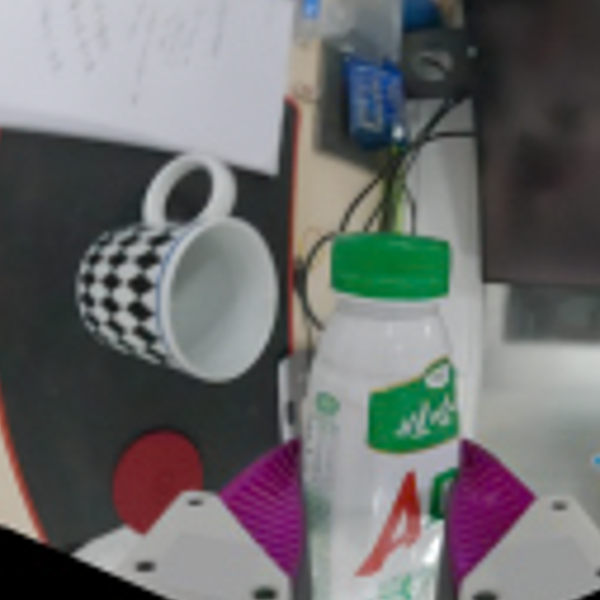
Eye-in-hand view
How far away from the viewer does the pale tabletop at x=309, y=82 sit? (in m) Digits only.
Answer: 0.408
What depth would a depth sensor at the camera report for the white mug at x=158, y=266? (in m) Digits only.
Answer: 0.183
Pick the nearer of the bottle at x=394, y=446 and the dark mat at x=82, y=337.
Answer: bottle
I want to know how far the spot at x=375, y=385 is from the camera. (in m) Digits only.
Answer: 0.098
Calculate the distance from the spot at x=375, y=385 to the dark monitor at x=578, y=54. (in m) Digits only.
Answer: 0.509
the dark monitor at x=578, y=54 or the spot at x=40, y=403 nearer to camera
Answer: spot at x=40, y=403
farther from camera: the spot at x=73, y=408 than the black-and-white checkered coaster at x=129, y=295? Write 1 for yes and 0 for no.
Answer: 1
